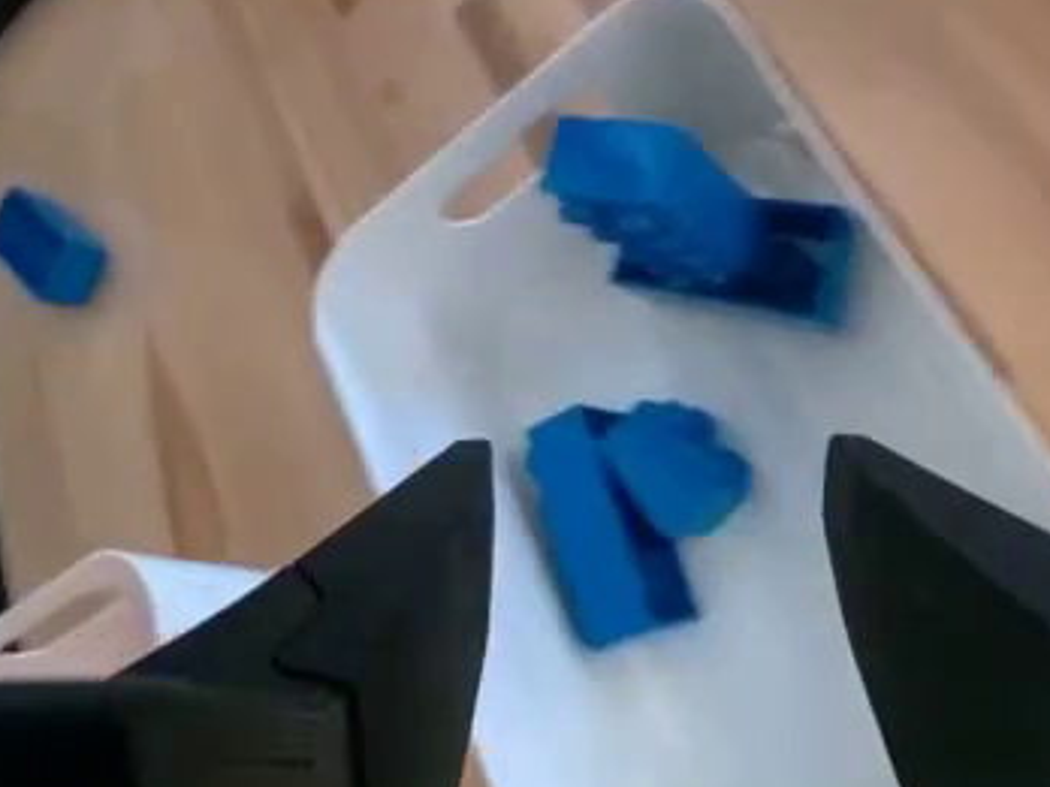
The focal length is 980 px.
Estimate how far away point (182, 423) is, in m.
0.406
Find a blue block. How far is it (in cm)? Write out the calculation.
Location: (37, 236)
Edge pixels: (18, 277), (77, 217)
Apparent size = sqrt((77 - 18)^2 + (277 - 217)^2) = 84 px
Actual size: about 3.8 cm
Distance = focal length * actual size / apparent size = 980 * 3.8 / 84 = 44.3 cm
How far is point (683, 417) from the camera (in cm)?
27.2
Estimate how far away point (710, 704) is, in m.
0.273
